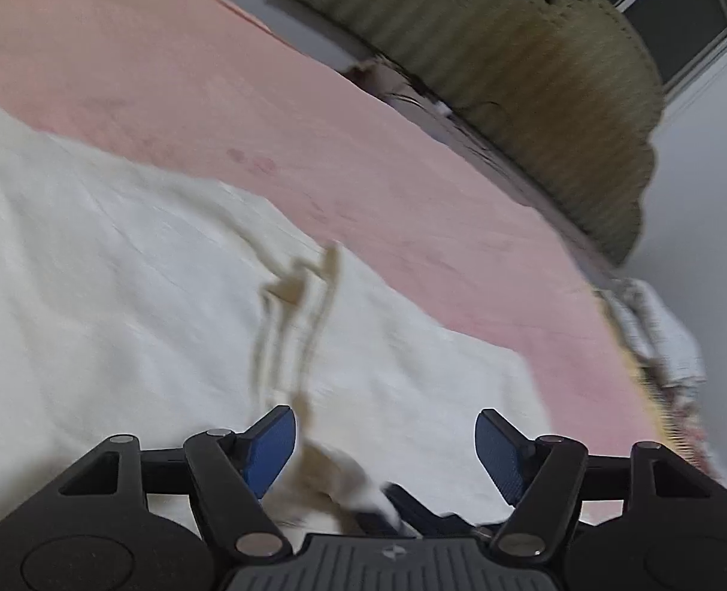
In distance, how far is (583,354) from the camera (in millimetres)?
633

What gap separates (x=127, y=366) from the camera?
0.162 metres

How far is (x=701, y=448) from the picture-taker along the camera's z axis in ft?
3.272

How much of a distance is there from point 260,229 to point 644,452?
22.7 cm

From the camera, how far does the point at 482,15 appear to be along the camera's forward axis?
4.228ft

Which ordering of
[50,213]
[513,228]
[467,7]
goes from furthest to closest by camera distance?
[467,7] → [513,228] → [50,213]

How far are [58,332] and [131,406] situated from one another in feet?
0.142

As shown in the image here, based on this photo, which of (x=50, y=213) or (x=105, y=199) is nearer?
(x=50, y=213)

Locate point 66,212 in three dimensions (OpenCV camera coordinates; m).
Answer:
(-0.144, -0.041, 0.179)

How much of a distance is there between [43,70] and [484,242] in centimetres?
56.9

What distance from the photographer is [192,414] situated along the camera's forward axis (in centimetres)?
17.1

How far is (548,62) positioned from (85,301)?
1728 mm

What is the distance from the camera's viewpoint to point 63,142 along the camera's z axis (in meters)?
0.199

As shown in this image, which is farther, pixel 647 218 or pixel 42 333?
pixel 647 218

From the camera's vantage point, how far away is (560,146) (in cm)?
168.6

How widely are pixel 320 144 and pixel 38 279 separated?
359 millimetres

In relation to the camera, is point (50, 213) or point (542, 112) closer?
point (50, 213)

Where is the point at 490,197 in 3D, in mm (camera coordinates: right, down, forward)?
(243, -190, 826)

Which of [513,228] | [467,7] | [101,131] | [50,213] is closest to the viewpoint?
[50,213]

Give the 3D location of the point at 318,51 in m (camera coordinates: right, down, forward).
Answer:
(-0.164, -0.824, 1.354)

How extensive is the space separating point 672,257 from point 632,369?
1.713 metres

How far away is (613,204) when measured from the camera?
194.5cm

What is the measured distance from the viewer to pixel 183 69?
0.366 m
